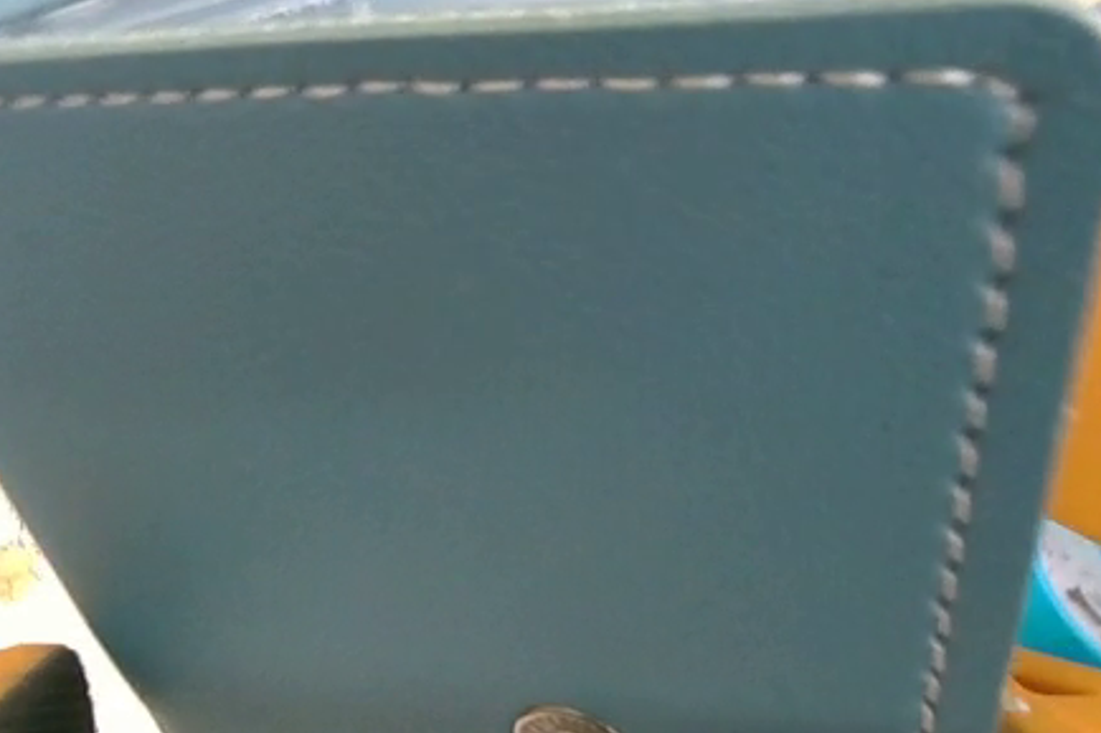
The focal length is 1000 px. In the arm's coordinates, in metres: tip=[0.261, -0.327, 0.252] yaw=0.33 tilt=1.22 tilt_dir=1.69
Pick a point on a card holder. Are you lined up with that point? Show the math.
Card holder: pixel (475, 445)
Spot straight below the gripper: below the picture
Offset right in the picture ≈ -0.022 m
Offset up in the picture ≈ -0.002 m
Picture right, in the arm's axes = (cos(yaw), sin(yaw)) = (cos(0.33), sin(0.33)) = (0.946, 0.324)
Picture up, in the arm's axes = (-sin(yaw), cos(yaw)) = (-0.324, 0.946)
Move = offset right × picture right + offset up × picture up = -0.022 × (0.946, 0.324) + (-0.002) × (-0.324, 0.946) = (-0.020, -0.009) m
New position = tip + move = (0.261, -0.327) + (-0.020, -0.009) = (0.241, -0.336) m
Distance to move = √((-0.020)² + (-0.009)²) = 0.022 m
Lined up (within 0.02 m)? 0.022 ≥ 0.02, so no
